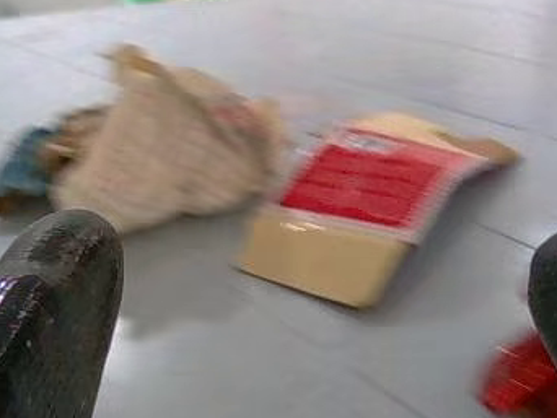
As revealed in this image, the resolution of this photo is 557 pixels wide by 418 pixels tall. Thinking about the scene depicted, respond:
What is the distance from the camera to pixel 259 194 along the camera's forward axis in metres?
0.343

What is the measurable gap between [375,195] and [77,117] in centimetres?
15.9

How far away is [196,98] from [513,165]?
17.8 centimetres

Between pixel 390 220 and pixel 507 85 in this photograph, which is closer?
pixel 390 220

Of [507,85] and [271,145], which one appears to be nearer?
[271,145]

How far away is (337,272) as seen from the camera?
0.918 feet

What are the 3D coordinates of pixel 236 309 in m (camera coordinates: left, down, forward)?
(0.017, 0.042, 0.279)

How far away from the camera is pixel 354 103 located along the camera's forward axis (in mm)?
463

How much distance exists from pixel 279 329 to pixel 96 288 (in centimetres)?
18.4

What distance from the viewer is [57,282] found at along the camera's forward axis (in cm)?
7.7

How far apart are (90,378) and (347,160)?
26.1 centimetres

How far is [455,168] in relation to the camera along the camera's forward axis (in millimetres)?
311

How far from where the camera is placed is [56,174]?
12.78 inches

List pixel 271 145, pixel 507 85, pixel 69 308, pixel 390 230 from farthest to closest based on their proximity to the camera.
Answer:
pixel 507 85, pixel 271 145, pixel 390 230, pixel 69 308

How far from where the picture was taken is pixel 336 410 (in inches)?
8.91

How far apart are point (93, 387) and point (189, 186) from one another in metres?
0.241

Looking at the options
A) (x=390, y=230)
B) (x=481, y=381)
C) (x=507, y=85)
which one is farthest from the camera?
(x=507, y=85)

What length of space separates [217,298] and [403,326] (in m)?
0.081

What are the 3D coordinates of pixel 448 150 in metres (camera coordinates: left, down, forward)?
(-0.087, -0.030, 0.335)

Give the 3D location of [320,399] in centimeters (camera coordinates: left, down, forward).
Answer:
(-1.5, 6.6, 23.2)

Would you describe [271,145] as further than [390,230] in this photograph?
Yes

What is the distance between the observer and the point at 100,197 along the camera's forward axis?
30.7 centimetres

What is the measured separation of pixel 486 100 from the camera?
0.448m
